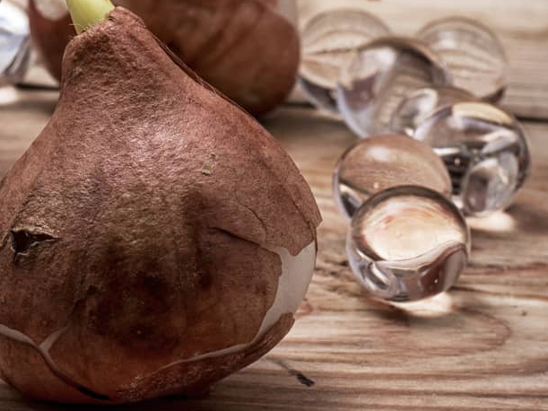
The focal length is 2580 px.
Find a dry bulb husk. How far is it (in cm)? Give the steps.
Position in the image: (138, 235)
Endpoints: (69, 402), (198, 80)
Apparent size = √((198 − 69)² + (402 − 80)²) = 347 px
True size ≈ 3.7 cm
Distance = focal length × true size / apparent size = 2580 × 3.7 / 347 = 27.5 cm
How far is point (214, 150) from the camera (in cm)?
27.6
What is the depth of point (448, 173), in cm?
31.7
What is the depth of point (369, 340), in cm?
29.6
